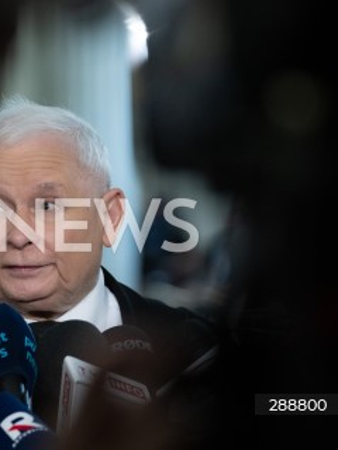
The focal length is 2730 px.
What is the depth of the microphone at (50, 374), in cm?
289.9
